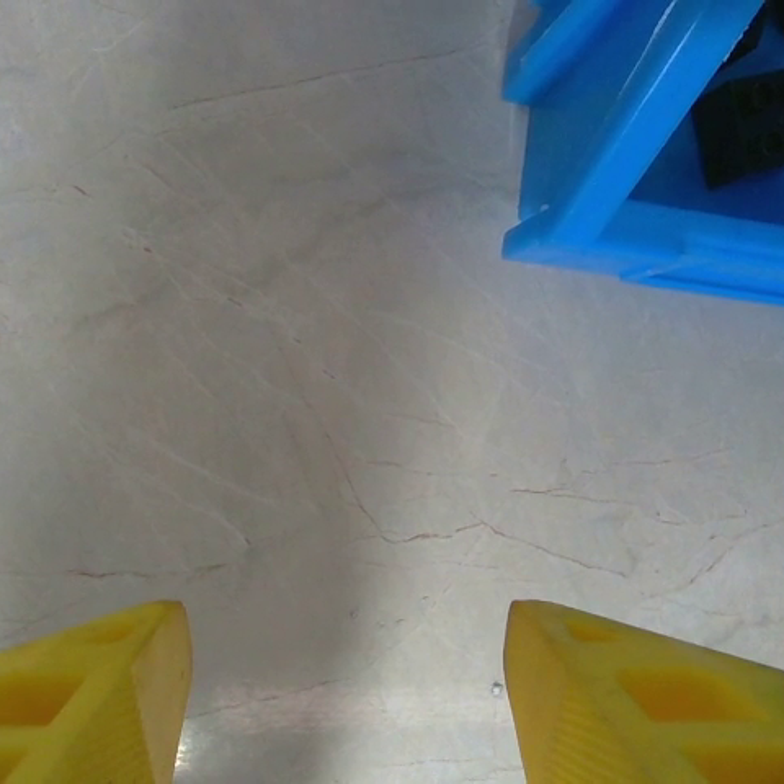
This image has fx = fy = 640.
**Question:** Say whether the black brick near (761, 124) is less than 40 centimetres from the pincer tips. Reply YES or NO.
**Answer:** YES

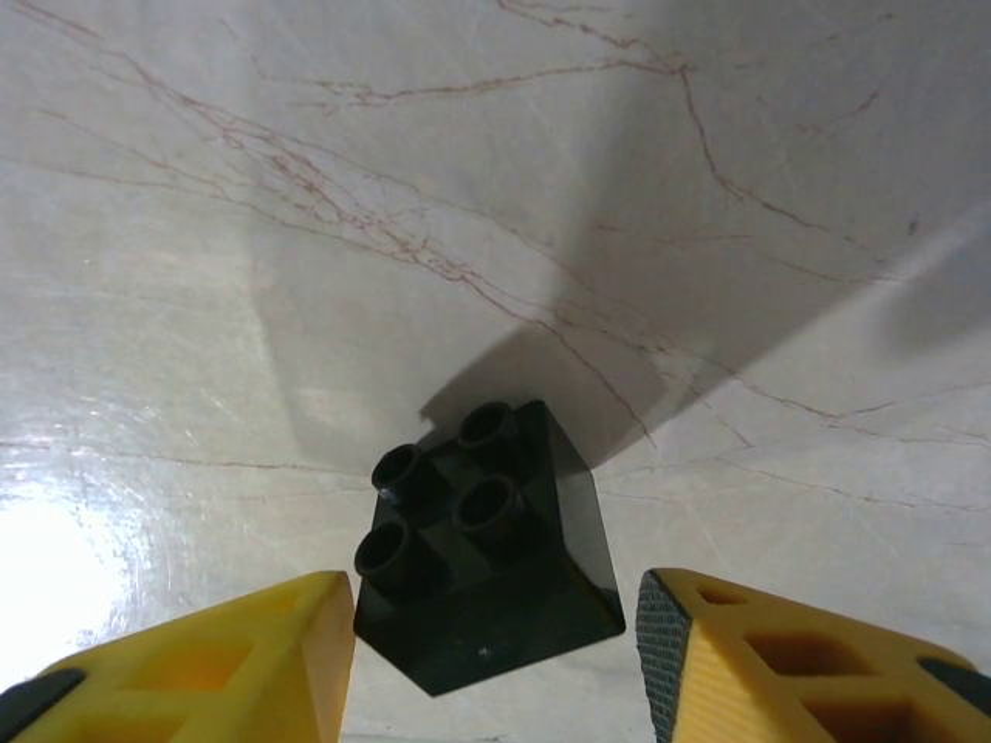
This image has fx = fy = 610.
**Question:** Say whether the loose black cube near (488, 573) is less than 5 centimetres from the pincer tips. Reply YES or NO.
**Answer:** YES

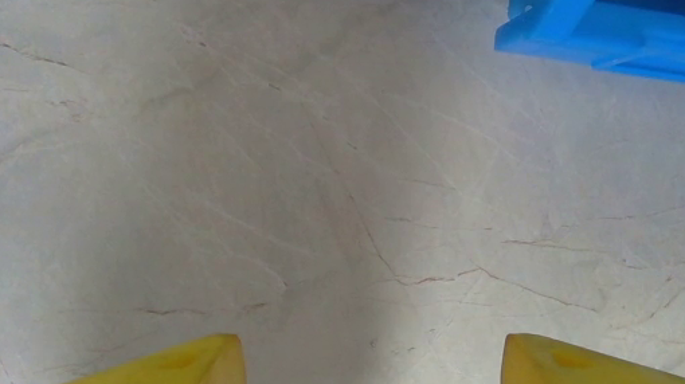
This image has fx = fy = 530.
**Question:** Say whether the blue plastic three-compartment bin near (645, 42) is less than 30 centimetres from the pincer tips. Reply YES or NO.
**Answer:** YES

